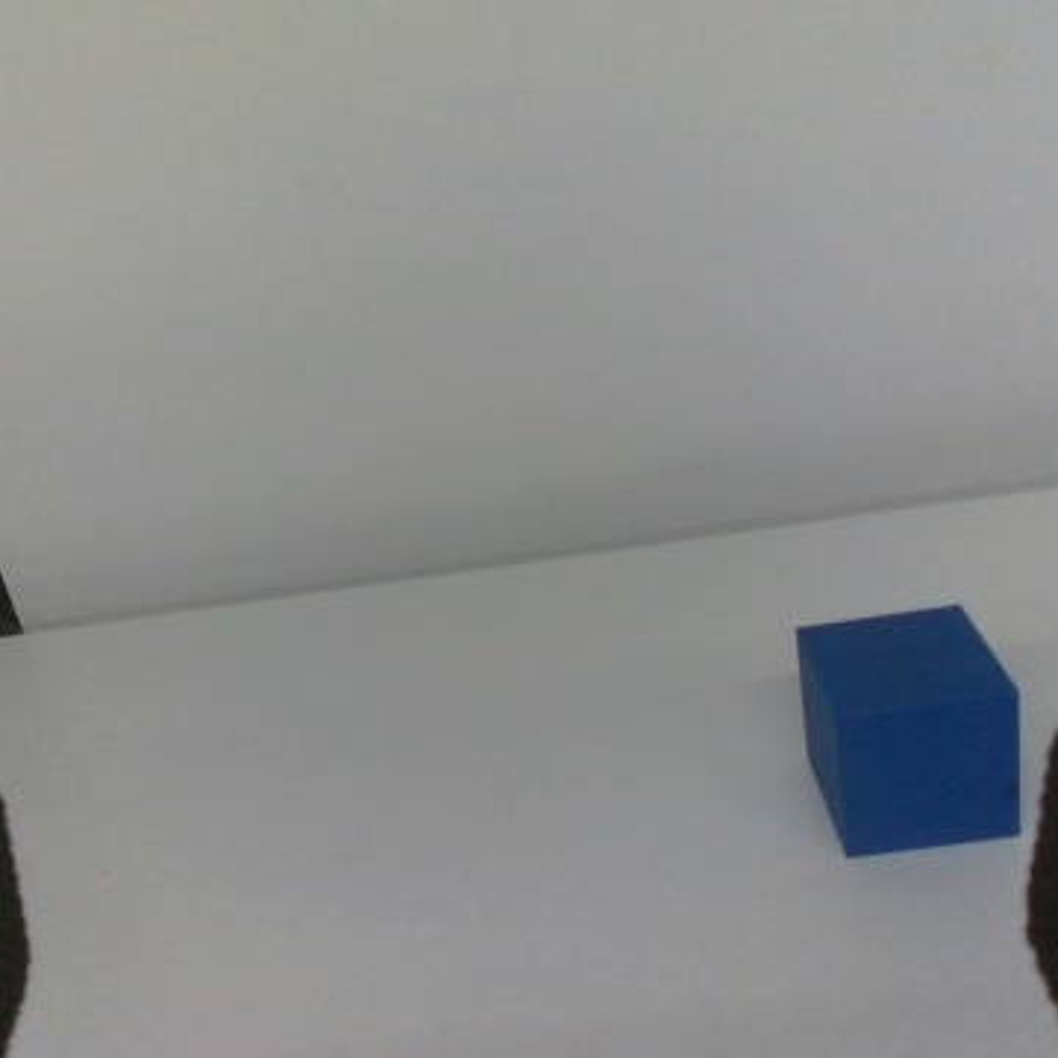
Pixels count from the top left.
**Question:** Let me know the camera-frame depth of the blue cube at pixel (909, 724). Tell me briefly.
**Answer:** I'd say 0.370 m.

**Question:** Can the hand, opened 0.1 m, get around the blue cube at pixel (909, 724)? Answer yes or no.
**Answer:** yes

